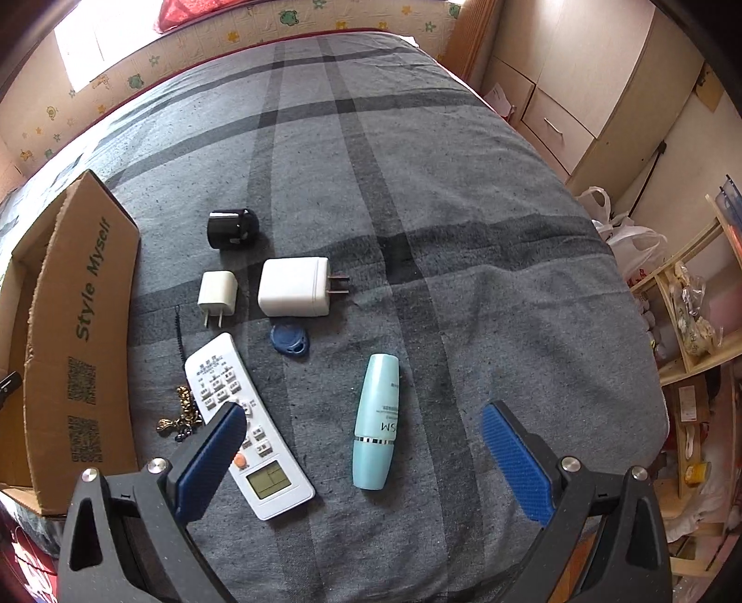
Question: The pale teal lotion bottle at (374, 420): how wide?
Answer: 2.5 cm

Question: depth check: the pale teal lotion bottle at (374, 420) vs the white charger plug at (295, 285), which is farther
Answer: The white charger plug

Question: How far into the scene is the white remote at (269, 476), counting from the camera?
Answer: 15.8 cm

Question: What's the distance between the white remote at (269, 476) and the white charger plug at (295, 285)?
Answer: 13.1 cm

